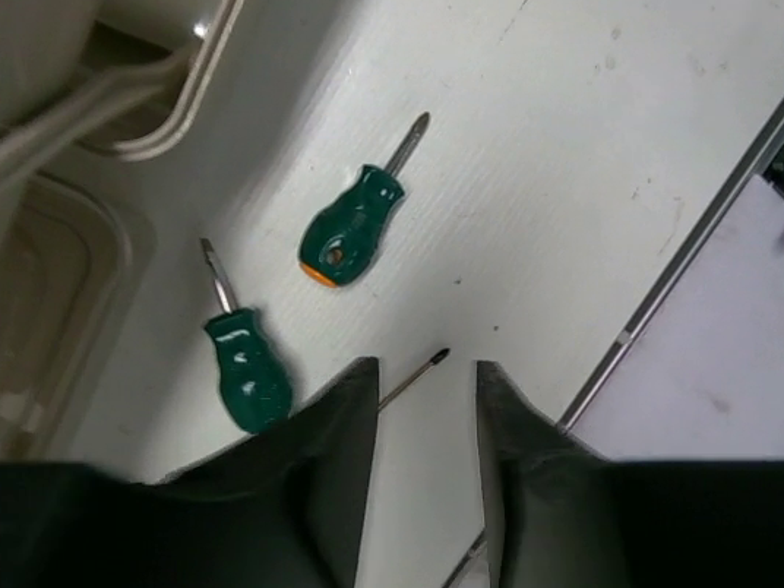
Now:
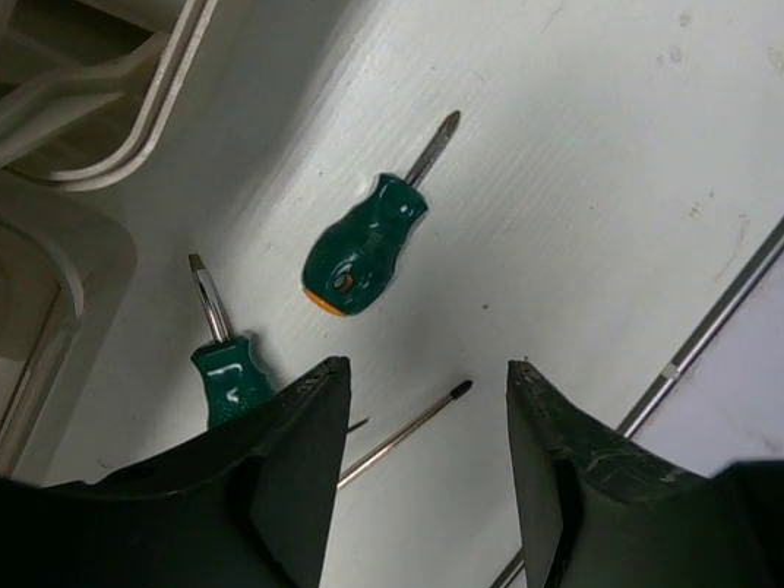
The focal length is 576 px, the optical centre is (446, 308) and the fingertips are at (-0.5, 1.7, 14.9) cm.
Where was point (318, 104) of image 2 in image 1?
[309, 109]
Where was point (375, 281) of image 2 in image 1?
[360, 258]
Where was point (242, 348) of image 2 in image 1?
[247, 317]
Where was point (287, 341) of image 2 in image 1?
[286, 314]
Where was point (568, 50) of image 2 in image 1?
[518, 60]
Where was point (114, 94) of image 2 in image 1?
[158, 87]
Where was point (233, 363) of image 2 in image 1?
[240, 329]
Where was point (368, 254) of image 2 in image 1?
[355, 232]
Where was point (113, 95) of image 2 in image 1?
[157, 88]
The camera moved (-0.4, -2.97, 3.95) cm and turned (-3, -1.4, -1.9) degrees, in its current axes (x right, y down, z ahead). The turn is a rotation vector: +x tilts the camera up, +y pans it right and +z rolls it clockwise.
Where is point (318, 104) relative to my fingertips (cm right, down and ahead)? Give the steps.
In image 1: (309, 109)
Lens distortion: small
Corrected for the turn = (309, 109) rotated by (3, 1.4, 1.9) degrees = (328, 71)
Disparity in y = 71 - 104 = -33 px
Pixels from centre = 71 - 308 = -237 px
Depth = (focal length · move down - pixels from centre · move ahead) / disparity = (576 · (-2.97) - (-237) · 3.95) / (-33) = (-1710.72 - (-936.15)) / (-33) = -774.57 / (-33) = 23.5 cm
Right of the camera = (x - centre x) · depth / focal length = (318 - 446) · 23.5 / 576 = -5.2 cm
Down from the camera = (y - centre y) · depth / focal length = (104 - 308) · 23.5 / 576 = -8.3 cm
From the fingertips = (right, down, depth) - fingertips = (-5.2, -8.3, 23.5) - (-0.5, 1.7, 14.9) = (-4.7, -10.0, 8.6) cm
If I closed now, would that point be between the fingertips? no
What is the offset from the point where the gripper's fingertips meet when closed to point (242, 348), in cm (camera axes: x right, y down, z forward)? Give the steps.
In image 1: (247, 317)
Lens distortion: small
Corrected for the turn = (247, 317) rotated by (3, 1.4, 1.9) degrees = (263, 281)
Disparity in y = 281 - 348 = -67 px
Pixels from centre = 281 - 308 = -27 px
Depth = (focal length · move down - pixels from centre · move ahead) / disparity = (576 · (-2.97) - (-27) · 3.95) / (-67) = (-1710.72 - (-106.65)) / (-67) = -1604.07 / (-67) = 23.9 cm
Right of the camera = (x - centre x) · depth / focal length = (242 - 446) · 23.9 / 576 = -8.5 cm
Down from the camera = (y - centre y) · depth / focal length = (348 - 308) · 23.9 / 576 = 1.7 cm
From the fingertips = (right, down, depth) - fingertips = (-8.5, 1.7, 23.9) - (-0.5, 1.7, 14.9) = (-8.0, 0.0, 9.0) cm
If I closed now, would that point be between the fingertips? no
